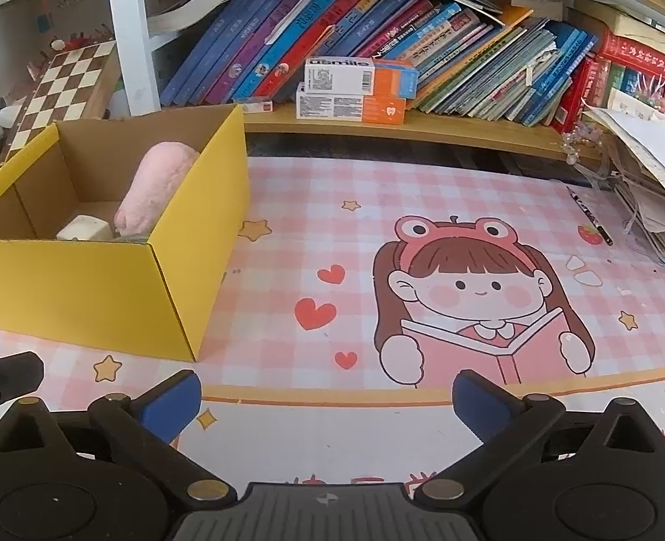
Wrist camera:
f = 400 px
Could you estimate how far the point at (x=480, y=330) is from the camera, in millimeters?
About 319 millimeters from the camera.
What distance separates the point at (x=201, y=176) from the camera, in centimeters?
Approximately 27.5 centimeters.
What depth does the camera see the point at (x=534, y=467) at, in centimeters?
The depth is 5.7 centimeters.
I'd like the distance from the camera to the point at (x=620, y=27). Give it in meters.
Around 0.406 meters.
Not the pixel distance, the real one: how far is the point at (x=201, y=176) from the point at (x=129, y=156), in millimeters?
That's roughly 185 millimeters.
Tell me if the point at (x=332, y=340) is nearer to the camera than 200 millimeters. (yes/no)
no
